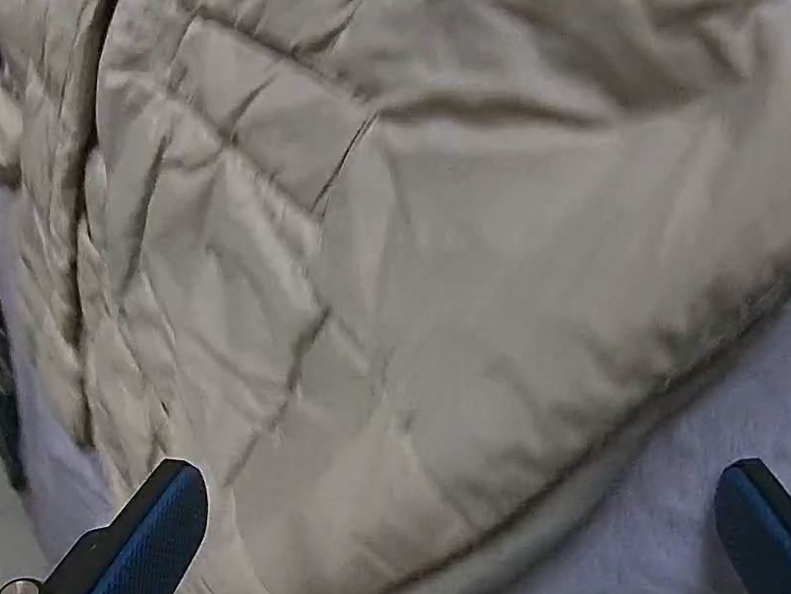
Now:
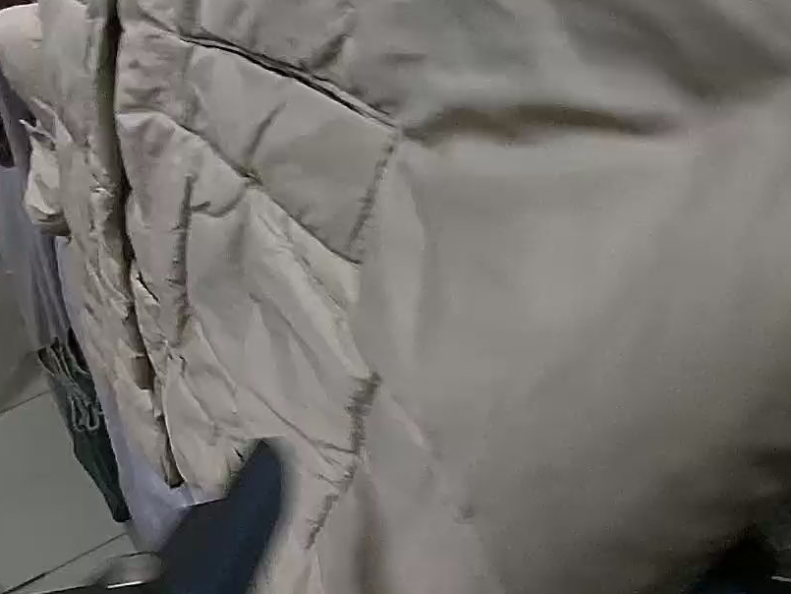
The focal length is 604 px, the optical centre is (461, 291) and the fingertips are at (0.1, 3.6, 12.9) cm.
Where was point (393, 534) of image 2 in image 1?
[324, 457]
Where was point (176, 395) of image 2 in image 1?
[108, 345]
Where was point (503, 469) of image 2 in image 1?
[447, 379]
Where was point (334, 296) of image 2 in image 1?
[294, 246]
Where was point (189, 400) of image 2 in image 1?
[121, 350]
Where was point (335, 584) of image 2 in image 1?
[253, 518]
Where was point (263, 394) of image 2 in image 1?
[204, 338]
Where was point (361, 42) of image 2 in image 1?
[354, 37]
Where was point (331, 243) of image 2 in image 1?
[300, 199]
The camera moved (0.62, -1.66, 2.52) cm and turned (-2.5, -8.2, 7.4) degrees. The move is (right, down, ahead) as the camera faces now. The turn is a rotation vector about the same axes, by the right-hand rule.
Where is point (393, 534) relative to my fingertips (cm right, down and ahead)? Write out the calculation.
Same point in image 1: (324, 457)
Lens distortion: small
Without the rotation = (324, 457) rotated by (2.5, 8.2, -7.4) degrees = (433, 436)
Disparity in y = 436 − 534 = -98 px
Pixels from centre = 436 − 291 = 145 px
Depth = (focal length × move down − pixels from centre × move ahead) / disparity = (604 × (-1.66) − 145 × 2.52) / (-98) = (-1002.64 − 365.4) / (-98) = -1368.04 / (-98) = 14.0 cm
Right of the camera ≈ -1.7 cm
Down from the camera ≈ 6.0 cm
From the fingertips = (right, down, depth) − fingertips = (-1.7, 6.0, 14.0) − (0.1, 3.6, 12.9) = (-1.8, 2.4, 1.1) cm
Between the fingers? no
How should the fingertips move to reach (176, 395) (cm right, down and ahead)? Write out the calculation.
Same point in image 1: (108, 345)
Lens distortion: too large to triangulate
Estimated depth ≈ 30.3 cm
Right of the camera ≈ -15.7 cm
Down from the camera ≈ 5.7 cm
From the fingertips = (right, down, depth) − fingertips = (-15.7, 5.7, 30.3) − (0.1, 3.6, 12.9) = (-15.8, 2.1, 17.4) cm
Between the fingers? no
